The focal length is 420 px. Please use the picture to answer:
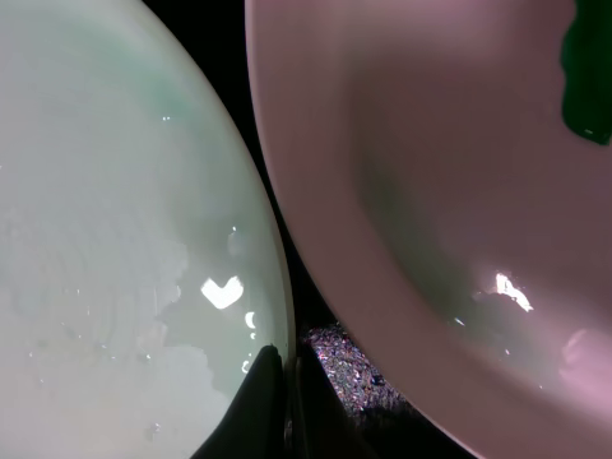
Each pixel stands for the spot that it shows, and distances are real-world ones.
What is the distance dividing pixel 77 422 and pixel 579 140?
0.503 ft

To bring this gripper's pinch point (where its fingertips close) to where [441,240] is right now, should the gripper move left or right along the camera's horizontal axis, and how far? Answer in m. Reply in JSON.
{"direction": "right", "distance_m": 0.035}

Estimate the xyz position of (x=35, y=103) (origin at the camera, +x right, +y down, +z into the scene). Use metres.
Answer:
(-0.070, -0.032, 0.101)

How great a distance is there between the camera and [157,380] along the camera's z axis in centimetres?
11.7

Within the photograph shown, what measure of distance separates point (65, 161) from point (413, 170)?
3.41 inches

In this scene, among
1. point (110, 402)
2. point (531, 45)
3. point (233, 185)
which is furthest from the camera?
point (110, 402)

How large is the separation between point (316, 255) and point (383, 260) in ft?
0.05

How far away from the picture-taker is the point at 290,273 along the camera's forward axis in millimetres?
102

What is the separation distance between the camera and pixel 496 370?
0.10 m

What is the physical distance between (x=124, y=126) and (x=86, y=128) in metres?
0.01

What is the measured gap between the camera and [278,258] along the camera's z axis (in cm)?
9.7

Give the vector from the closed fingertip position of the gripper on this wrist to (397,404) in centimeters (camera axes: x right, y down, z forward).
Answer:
(3.0, 1.1, 1.4)

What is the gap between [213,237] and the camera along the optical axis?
0.333ft

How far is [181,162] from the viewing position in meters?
0.10

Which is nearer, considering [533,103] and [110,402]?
[533,103]

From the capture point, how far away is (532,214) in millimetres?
83

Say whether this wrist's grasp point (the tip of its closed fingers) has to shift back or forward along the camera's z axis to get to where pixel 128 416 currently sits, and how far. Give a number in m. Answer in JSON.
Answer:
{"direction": "forward", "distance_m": 0.028}

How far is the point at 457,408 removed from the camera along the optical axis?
9.2cm

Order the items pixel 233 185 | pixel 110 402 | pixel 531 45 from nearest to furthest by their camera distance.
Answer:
pixel 531 45 → pixel 233 185 → pixel 110 402

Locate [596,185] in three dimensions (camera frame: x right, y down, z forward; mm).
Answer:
(53, -8, 79)

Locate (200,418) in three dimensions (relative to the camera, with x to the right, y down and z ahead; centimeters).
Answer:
(-3.1, 5.5, 11.8)

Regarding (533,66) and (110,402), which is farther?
(110,402)

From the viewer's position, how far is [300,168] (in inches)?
3.33

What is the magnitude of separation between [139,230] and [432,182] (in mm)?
72

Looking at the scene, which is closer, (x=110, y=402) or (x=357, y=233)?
(x=357, y=233)

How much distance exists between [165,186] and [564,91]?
0.09m

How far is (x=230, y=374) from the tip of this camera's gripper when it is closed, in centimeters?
2.3
